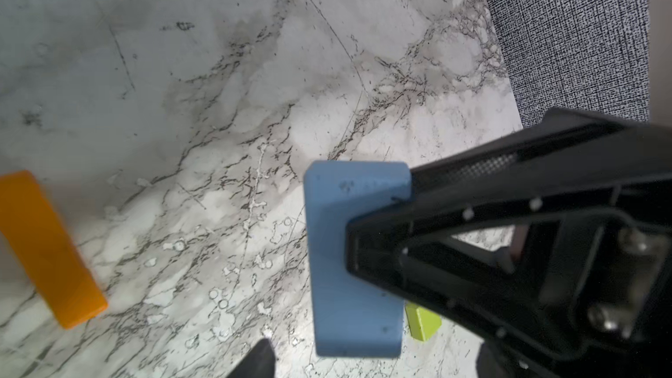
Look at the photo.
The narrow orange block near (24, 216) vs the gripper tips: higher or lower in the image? higher
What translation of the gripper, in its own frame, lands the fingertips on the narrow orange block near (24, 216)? 128 millimeters to the left; 30 millimeters up; 33 millimeters forward
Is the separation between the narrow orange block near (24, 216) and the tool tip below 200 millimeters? yes
